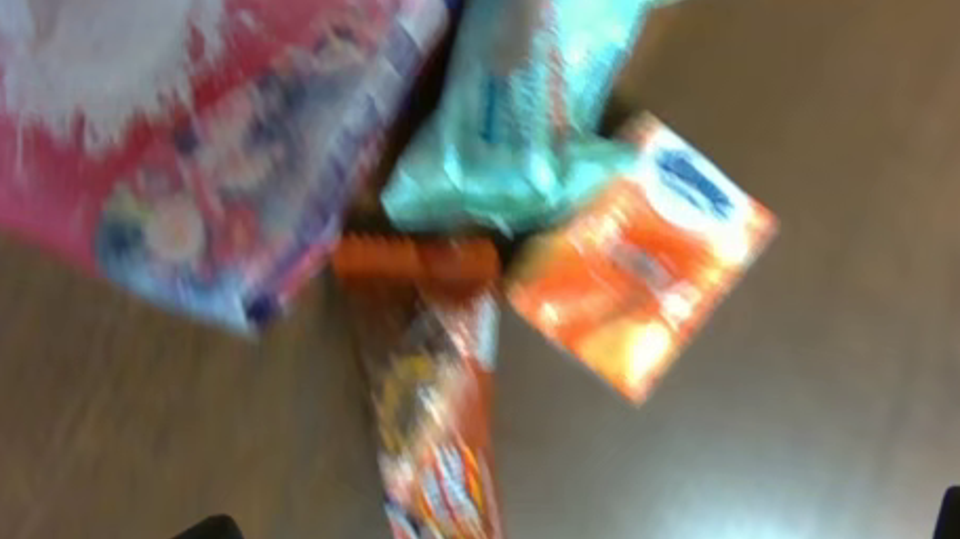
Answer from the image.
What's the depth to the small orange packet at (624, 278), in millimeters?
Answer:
Approximately 203 mm
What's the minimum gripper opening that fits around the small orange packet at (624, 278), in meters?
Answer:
Approximately 0.049 m
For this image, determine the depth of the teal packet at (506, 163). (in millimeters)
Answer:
Approximately 183 mm
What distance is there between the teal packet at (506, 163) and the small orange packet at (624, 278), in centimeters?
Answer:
Approximately 4.9 cm
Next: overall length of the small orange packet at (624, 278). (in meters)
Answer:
Approximately 0.070 m
